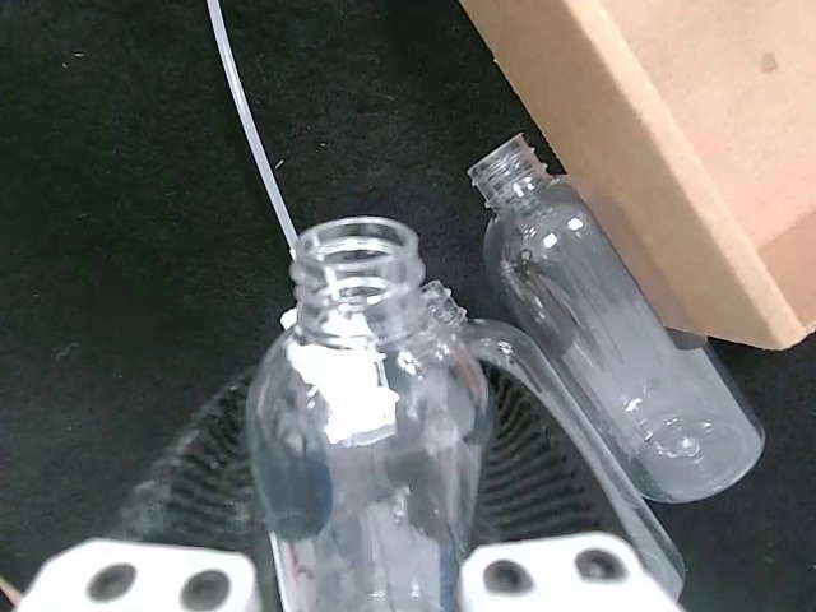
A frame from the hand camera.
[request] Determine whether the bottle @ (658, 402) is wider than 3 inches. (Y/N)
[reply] N
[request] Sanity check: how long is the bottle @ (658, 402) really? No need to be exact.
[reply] ~4 inches
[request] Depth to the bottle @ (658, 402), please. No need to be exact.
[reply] ~6 inches
